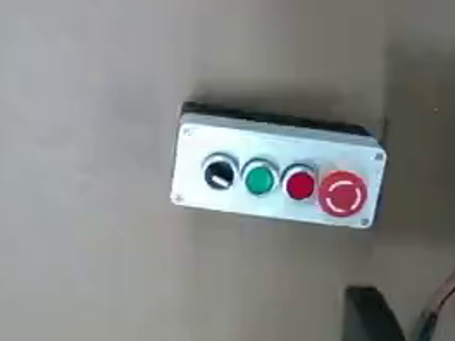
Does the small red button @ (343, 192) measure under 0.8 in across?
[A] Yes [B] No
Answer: B
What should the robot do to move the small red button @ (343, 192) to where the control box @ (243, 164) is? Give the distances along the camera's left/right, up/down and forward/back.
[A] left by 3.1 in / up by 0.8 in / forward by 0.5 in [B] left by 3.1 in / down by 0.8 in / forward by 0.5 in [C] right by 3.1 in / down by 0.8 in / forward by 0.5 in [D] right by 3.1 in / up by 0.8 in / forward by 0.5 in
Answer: A
